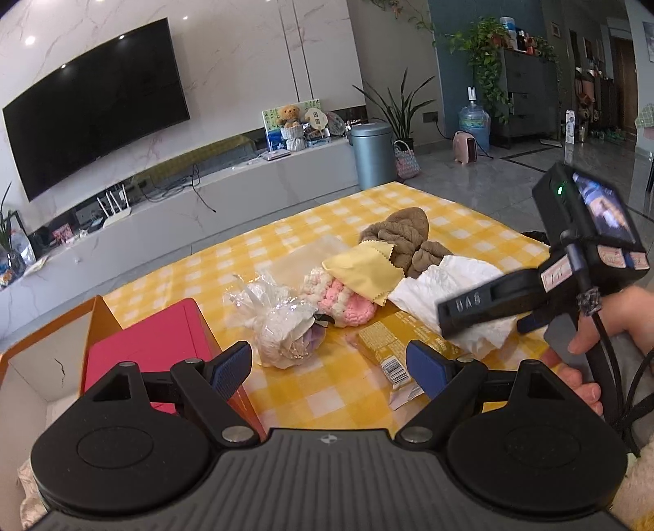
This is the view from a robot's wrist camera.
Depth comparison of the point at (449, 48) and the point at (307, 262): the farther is the point at (449, 48).
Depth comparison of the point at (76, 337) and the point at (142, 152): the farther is the point at (142, 152).
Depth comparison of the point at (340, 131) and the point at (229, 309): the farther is the point at (340, 131).
